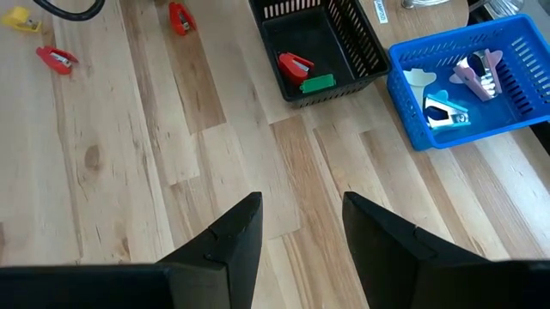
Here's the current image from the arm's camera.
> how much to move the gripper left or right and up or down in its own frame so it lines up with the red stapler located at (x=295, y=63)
Move the gripper 0.6cm to the right and 4.1cm up.
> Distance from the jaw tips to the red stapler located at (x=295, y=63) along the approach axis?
The red stapler located at (x=295, y=63) is 23.8cm ahead.
